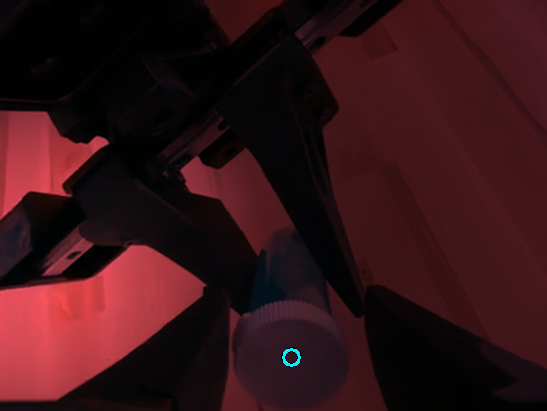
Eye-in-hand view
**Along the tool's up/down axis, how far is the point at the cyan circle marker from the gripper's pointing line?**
down 0.4 cm

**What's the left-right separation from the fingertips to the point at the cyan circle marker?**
left 0.5 cm

